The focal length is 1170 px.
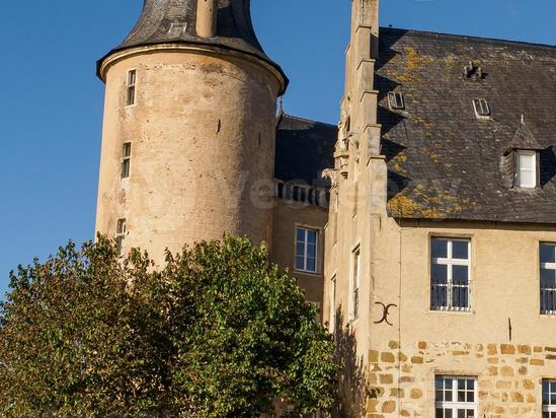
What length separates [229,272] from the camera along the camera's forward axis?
2853 centimetres

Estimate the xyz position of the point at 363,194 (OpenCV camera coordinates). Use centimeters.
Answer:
(208, -36, 2872)

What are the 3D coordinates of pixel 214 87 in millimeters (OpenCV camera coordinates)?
(-1863, -3591, 35356)

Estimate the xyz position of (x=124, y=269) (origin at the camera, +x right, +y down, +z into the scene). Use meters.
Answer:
(-3.70, 1.46, 29.09)

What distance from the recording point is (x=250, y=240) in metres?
32.0

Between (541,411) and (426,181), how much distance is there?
6144 millimetres

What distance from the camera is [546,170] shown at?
1135 inches

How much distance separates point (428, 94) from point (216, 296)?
26.4ft

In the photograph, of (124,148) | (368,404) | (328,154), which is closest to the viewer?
(368,404)

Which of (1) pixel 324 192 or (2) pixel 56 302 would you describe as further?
(1) pixel 324 192

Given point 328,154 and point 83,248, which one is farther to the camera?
point 328,154

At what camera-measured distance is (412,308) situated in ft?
88.5

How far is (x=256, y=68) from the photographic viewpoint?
3623 centimetres

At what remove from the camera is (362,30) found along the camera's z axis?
3112cm

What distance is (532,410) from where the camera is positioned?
1035 inches

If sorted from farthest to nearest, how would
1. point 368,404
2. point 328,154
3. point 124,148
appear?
point 328,154 → point 124,148 → point 368,404

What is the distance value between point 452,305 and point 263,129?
1147 centimetres

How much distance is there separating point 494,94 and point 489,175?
11.3 feet

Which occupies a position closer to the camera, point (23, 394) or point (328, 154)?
point (23, 394)

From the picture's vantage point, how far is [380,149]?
2869 centimetres

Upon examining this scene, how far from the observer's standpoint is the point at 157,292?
27606 mm

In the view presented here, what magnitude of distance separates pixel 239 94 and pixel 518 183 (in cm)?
1048

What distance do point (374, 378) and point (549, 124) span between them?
28.9 feet
